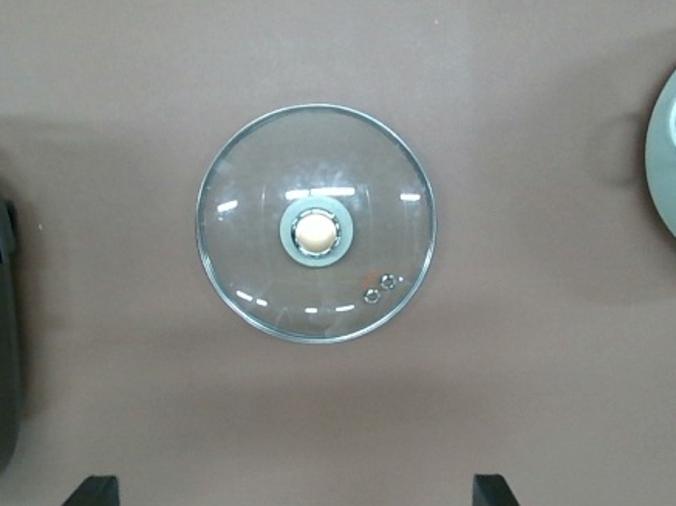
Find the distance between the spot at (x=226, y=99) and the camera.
Its depth is about 59.0 cm.
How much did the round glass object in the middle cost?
The photo can't tell us what it cost.
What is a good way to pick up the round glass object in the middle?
Grip the central knob gently and lift straight up.
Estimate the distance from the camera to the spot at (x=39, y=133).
The depth is 59.2 cm.
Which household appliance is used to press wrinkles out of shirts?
An iron.
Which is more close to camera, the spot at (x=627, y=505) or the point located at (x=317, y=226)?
The point located at (x=317, y=226) is closer.
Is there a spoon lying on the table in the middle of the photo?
No, there isn't.
